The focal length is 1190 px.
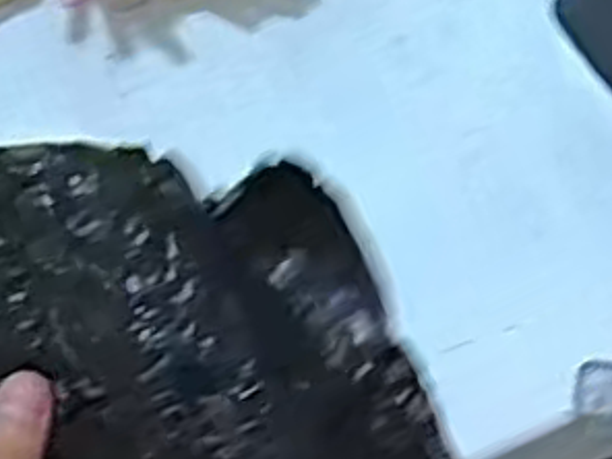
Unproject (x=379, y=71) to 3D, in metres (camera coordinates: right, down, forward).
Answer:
(0.027, -0.058, 0.431)

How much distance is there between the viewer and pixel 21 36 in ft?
1.468

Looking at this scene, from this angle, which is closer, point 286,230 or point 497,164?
point 286,230

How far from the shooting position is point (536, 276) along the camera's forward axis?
0.378 m

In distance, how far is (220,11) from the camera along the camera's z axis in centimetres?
45.0

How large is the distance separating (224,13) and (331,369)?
0.602 feet

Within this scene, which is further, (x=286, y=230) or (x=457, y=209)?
(x=457, y=209)

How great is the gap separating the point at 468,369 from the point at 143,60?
0.562ft

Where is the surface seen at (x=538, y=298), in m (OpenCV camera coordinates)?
(0.073, 0.022, 0.372)

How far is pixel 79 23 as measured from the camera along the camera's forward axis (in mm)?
451

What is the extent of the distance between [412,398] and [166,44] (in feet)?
0.618

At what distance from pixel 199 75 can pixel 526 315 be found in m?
0.150

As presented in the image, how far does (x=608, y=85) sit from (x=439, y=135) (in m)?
0.063

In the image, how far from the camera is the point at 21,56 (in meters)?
0.442

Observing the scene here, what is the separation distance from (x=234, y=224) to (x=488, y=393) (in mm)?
93

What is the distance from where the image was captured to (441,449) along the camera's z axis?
31.3 centimetres

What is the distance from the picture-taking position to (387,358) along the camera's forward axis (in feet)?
1.043

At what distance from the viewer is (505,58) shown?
430mm

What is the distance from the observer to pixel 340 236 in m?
0.326

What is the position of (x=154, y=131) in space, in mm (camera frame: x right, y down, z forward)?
(-53, -35, 417)
